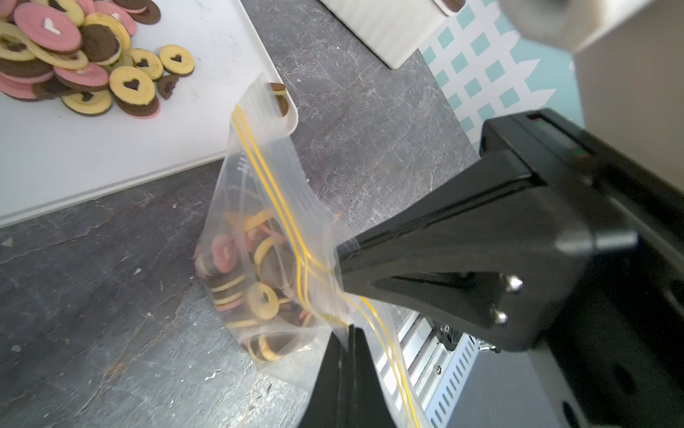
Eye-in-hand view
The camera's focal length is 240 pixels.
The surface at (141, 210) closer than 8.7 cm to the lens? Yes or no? No
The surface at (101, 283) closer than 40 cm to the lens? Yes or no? Yes
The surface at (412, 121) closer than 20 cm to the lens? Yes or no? No
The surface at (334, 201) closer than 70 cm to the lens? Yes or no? Yes
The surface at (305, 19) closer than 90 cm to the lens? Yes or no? Yes
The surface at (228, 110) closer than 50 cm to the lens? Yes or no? Yes
